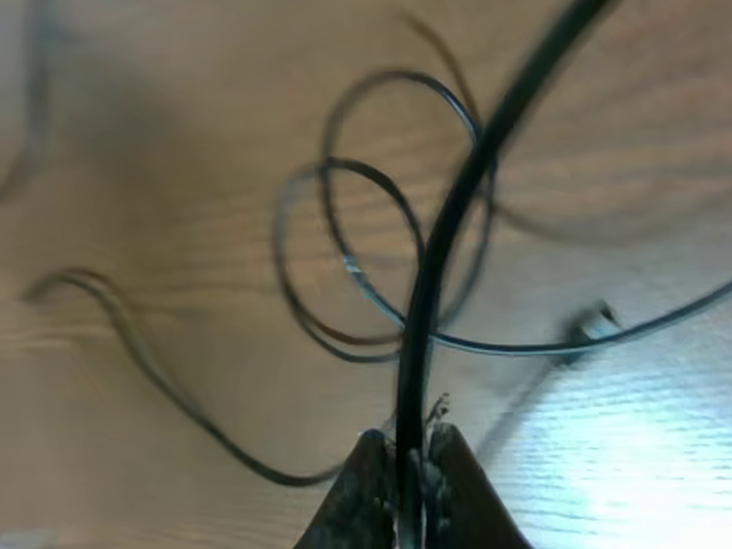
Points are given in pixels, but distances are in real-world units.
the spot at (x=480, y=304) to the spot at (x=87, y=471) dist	41.4 cm.
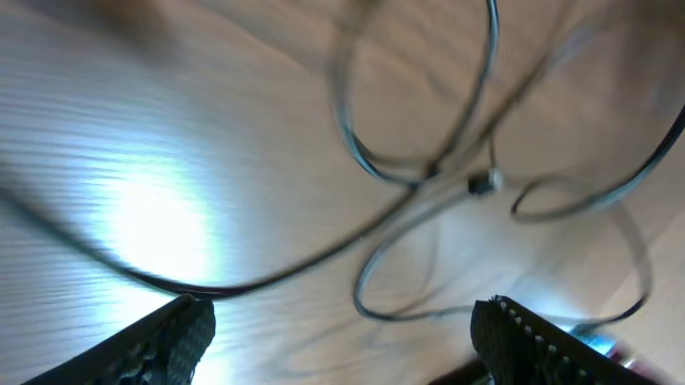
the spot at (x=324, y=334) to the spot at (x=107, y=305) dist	16.0 cm.
